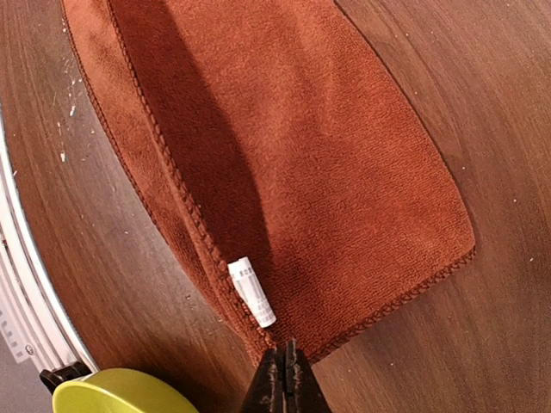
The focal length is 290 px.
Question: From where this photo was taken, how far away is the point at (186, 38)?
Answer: The point at (186, 38) sits about 5.6 inches away.

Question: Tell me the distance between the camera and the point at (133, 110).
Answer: The point at (133, 110) sits about 6.0 inches away.

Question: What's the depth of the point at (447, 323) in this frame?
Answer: About 5.4 inches from the camera.

